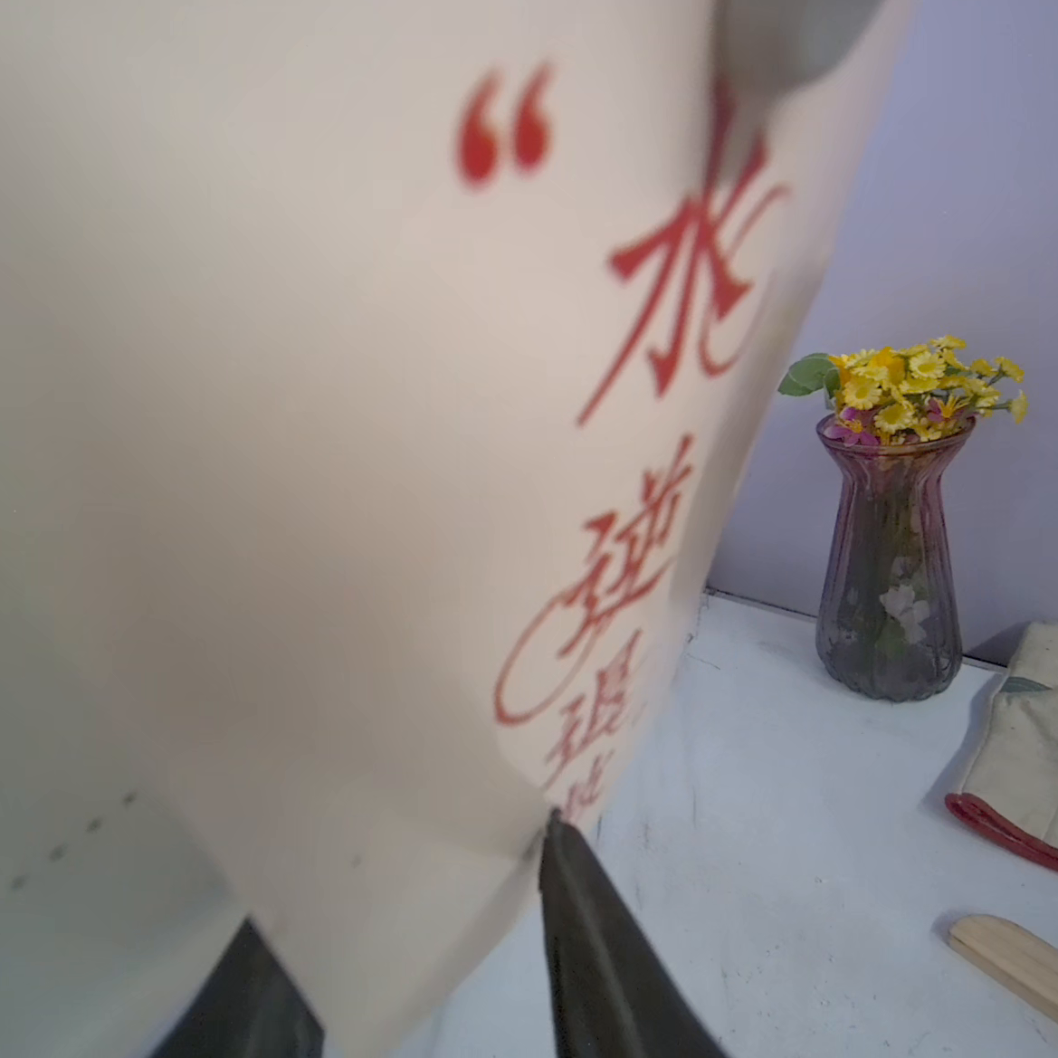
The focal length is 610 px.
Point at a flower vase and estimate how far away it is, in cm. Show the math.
Position in the image: (885, 624)
Edges: (885, 698), (894, 445)
Span in the image = sqrt((894 - 885)^2 + (698 - 445)^2) = 253 px
Physical span ≈ 20.5 cm
Depth = focal length * physical span / span in the image = 610 * 20.5 / 253 = 49.4 cm
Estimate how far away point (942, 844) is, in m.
0.40
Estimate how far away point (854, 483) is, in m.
0.47
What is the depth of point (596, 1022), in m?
0.07
